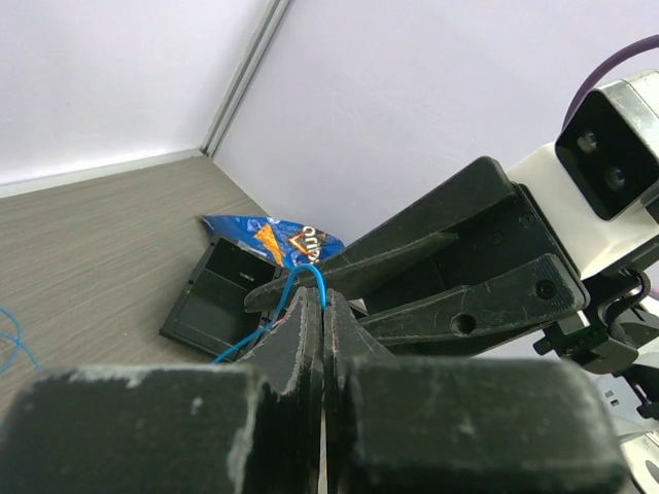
Q: From this vantage point, how far off is pixel (47, 263)?
Options: 532 mm | 842 mm | 337 mm | 213 mm
A: 532 mm
Q: From this vantage point, how far off is pixel (547, 225)?
Options: 336 mm | 168 mm | 84 mm
A: 168 mm
Q: From this vantage point, how far off is pixel (582, 30)?
Options: 601 mm | 307 mm
A: 601 mm
Q: From this vantage point, how far off is pixel (211, 38)?
Options: 1134 mm | 281 mm | 447 mm | 712 mm
A: 712 mm
